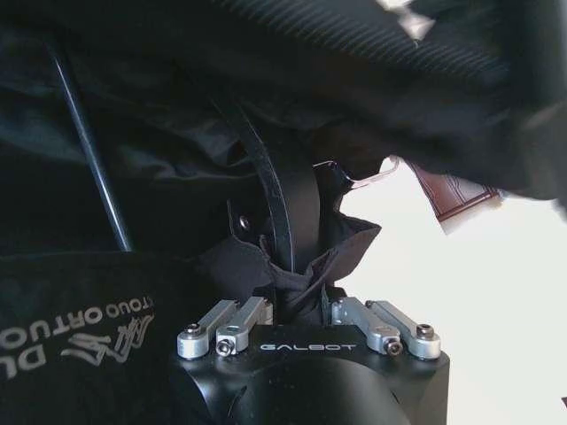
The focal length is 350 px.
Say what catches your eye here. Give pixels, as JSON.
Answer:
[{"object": "jacket", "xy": [133, 133]}]

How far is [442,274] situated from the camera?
0.936 metres
